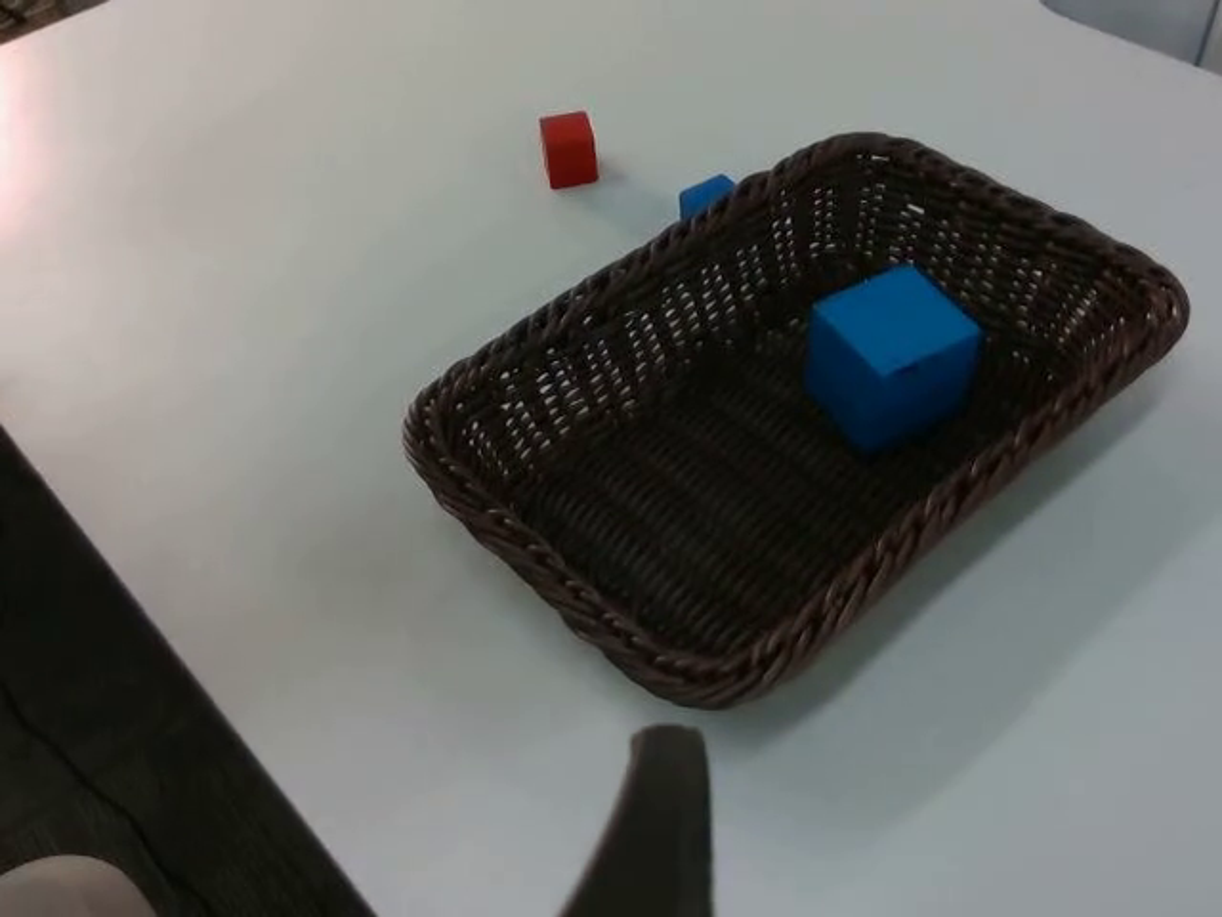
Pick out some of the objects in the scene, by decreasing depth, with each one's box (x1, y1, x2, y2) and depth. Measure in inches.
red block: [540, 111, 598, 189], 26.1 in
small blue block: [680, 174, 735, 220], 24.3 in
brown wicker basket: [405, 134, 1188, 709], 20.7 in
small blue block: [806, 266, 981, 453], 18.6 in

